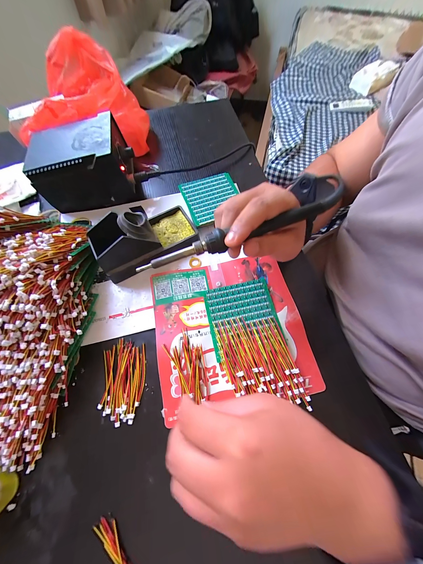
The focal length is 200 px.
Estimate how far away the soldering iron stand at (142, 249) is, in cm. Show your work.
Endpoints: (95, 257), (183, 210)
True size ≈ 14.8 cm
Size in the image = sqrt((183 - 95)^2 + (257 - 210)^2) = 100 px
Depth = focal length * true size / size in the image = 200 * 14.8 / 100 = 29.6 cm
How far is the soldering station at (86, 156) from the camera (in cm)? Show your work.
Endpoints: (23, 162), (133, 162)
True size ≈ 19.5 cm
Size in the image = 133 - 23 = 110 px
Depth = focal length * true size / size in the image = 200 * 19.5 / 110 = 35.5 cm
